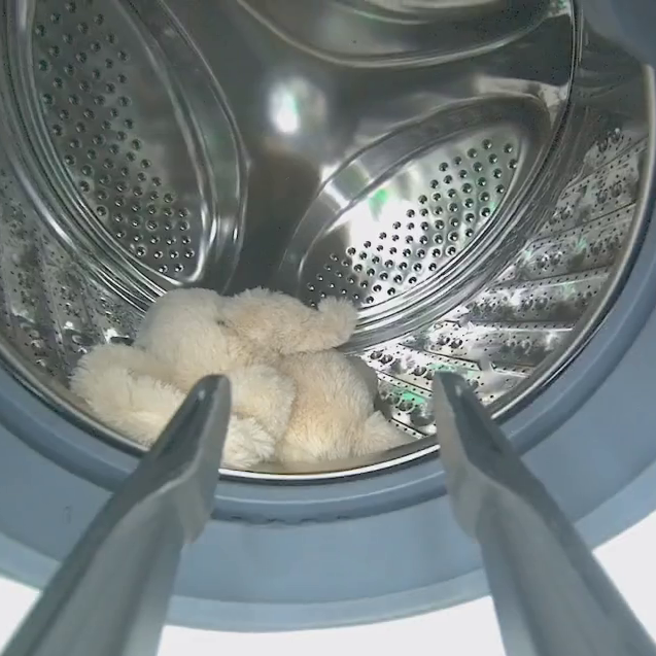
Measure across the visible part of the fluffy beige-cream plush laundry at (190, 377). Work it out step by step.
True size ≈ 21.7 cm
Edges: (73, 376), (374, 380)
Size in pixels = sqrt((374 - 73)^2 + (380 - 376)^2) = 301 px
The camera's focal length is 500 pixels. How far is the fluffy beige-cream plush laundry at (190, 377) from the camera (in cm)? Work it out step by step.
Distance = focal length * true size / size in pixels = 500 * 21.7 / 301 = 36.0 cm
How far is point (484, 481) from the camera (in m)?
0.077
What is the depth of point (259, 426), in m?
0.328
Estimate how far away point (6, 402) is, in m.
0.234
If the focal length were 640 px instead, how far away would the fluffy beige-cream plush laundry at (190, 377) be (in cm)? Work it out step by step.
Distance = focal length * true size / size in pixels = 640 * 21.7 / 301 = 46.1 cm
